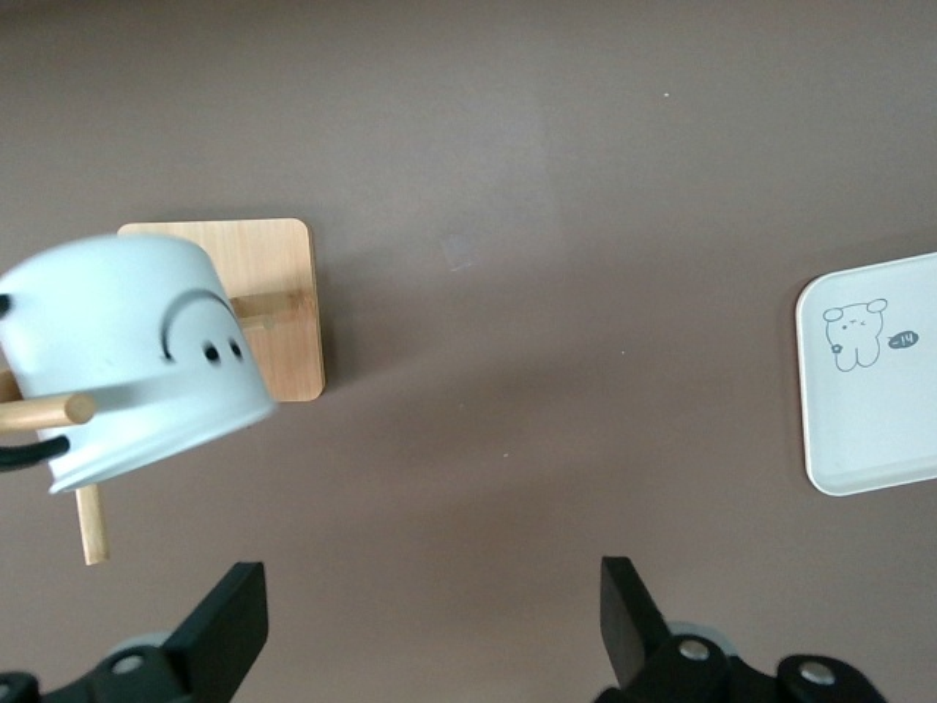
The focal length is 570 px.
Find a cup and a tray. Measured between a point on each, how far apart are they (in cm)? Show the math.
Cup: at (125, 321), depth ≈ 22.1 cm
Tray: at (867, 321), depth ≈ 51.5 cm
Gap in the image plane ≈ 49.8 cm
Depth gap = 51.5 − 22.1 = 29.4 cm
Distance = √(gap in the image plane² + depth gap²) = √(49.8² + 29.4²) = 57.8 cm
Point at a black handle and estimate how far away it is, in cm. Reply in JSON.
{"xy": [15, 457], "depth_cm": 20.6}
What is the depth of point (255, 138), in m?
0.47
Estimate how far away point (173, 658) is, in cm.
11.1
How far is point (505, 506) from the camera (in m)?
0.55
